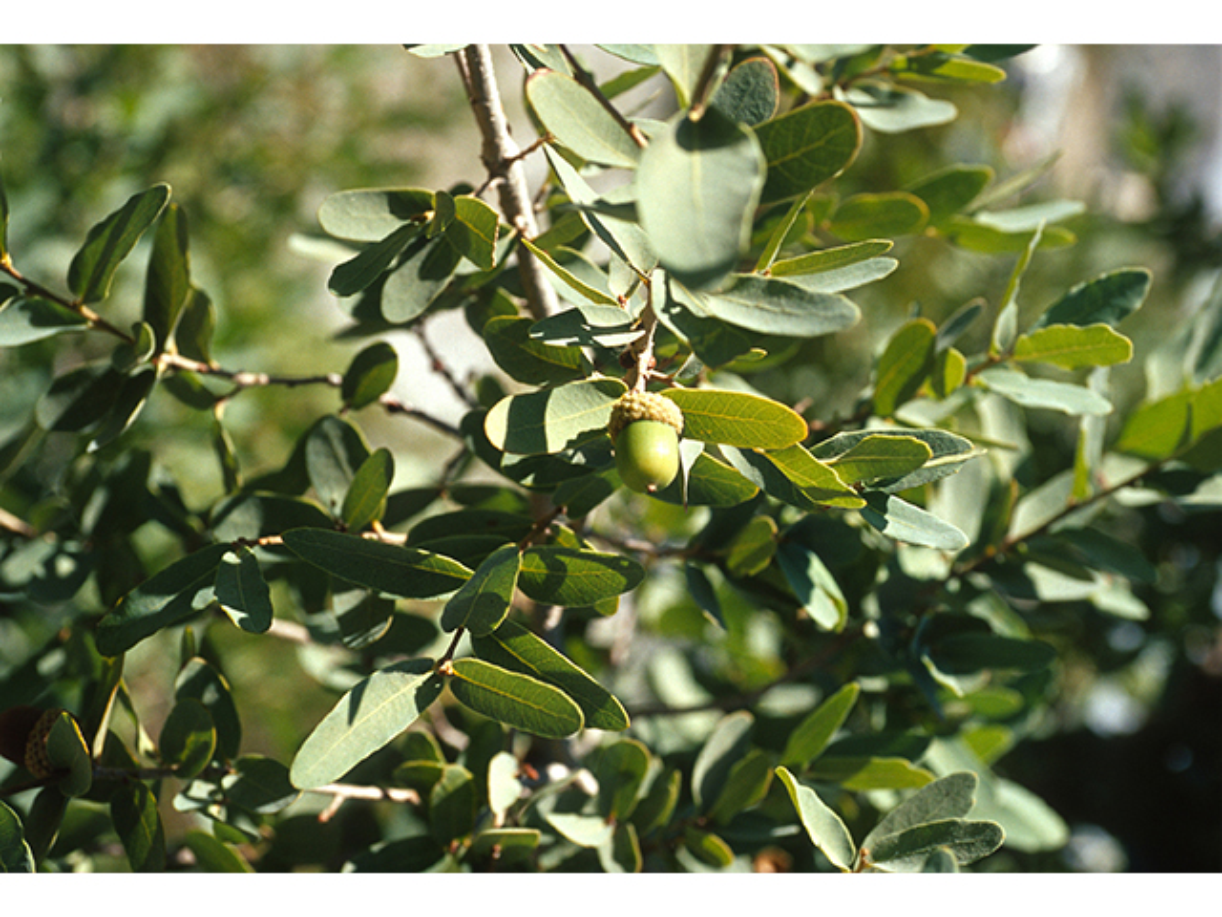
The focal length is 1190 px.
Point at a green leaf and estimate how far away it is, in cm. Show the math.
Location: (379, 564)
Endpoints: (283, 537), (463, 583)
Apparent size = √((463 - 283)² + (583 - 537)²) = 186 px
Real size ≈ 3.4 cm
Depth = focal length · real size / apparent size = 1190 · 3.4 / 186 = 21.8 cm
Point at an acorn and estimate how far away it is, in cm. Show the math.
Location: (646, 440)
Endpoints: (642, 392), (650, 491)
Apparent size = √((650 - 642)² + (491 - 392)²) = 99 px
Real size ≈ 1.6 cm
Depth = focal length · real size / apparent size = 1190 · 1.6 / 99 = 19.2 cm
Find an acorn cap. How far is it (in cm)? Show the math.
Location: (644, 411)
Endpoints: (611, 413), (682, 411)
Apparent size = √((682 - 611)² + (413 - 411)²) = 71 px
Real size ≈ 1.2 cm
Depth = focal length · real size / apparent size = 1190 · 1.2 / 71 = 20.1 cm
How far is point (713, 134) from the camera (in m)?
0.17
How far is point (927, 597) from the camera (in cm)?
29.4
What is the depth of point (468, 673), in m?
0.22
